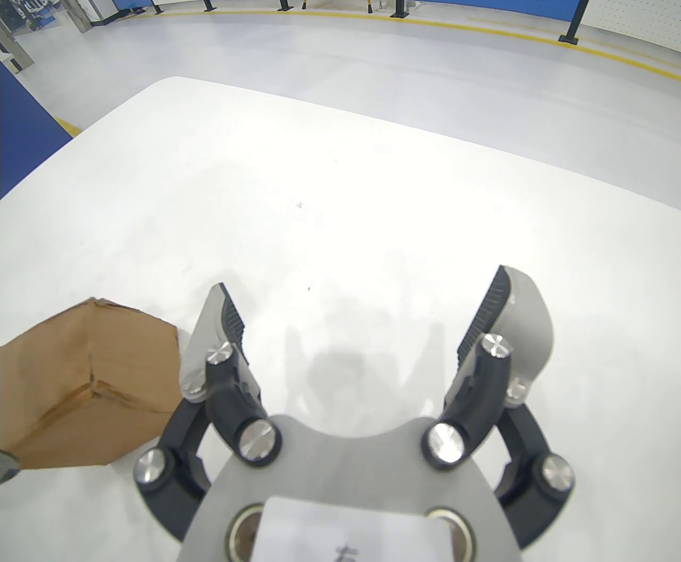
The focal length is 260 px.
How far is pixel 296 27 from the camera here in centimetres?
249.0

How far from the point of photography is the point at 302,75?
75.93 inches

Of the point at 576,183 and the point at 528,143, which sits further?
the point at 528,143

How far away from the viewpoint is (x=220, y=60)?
225.6cm

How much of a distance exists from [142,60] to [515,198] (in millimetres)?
3993

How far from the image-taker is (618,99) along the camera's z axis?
1450mm

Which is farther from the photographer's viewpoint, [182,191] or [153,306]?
[182,191]

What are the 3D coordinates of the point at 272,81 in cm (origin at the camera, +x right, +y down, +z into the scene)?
(-59.8, -146.3, 192.2)

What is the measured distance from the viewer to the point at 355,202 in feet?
0.938

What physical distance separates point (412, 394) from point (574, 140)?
1.769 meters

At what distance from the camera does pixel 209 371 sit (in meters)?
0.076

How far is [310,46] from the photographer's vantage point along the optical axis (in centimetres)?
220.3

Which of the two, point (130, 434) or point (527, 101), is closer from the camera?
point (130, 434)

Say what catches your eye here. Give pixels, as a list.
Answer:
- carton [90,383]

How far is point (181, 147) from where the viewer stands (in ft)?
1.222

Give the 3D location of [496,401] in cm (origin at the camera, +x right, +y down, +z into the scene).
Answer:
(3.7, 3.3, 6.3)

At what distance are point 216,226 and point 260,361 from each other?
166 millimetres
